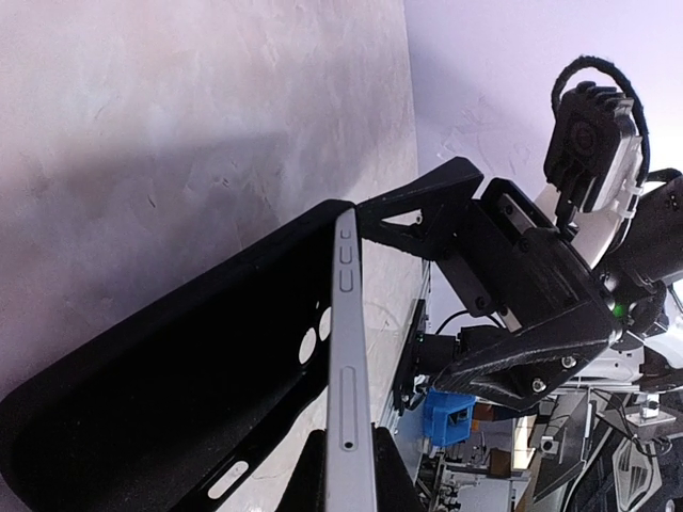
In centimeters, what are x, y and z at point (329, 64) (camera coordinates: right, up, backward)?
(-0.9, 12.1, -21.7)

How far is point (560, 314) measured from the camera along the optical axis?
5.40 inches

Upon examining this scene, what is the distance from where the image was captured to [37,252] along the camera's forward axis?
0.07 metres

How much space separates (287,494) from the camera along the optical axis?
6.3 cm

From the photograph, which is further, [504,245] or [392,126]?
[392,126]

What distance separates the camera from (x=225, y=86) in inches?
5.02

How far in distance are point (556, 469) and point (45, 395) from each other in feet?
3.32

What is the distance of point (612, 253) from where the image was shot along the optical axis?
180 millimetres

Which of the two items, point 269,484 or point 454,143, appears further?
point 454,143

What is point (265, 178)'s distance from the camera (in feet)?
0.53

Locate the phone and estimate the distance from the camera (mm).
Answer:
(347, 405), 76 mm

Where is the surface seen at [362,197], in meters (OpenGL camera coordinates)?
(0.015, 0.046, -0.295)

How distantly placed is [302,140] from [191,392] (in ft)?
0.45

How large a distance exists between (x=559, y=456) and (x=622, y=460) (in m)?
3.63

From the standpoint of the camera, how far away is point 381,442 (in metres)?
0.08

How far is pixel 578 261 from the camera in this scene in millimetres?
164

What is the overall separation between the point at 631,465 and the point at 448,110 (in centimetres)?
412.5

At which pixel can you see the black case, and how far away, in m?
(192, 384), 0.100 m
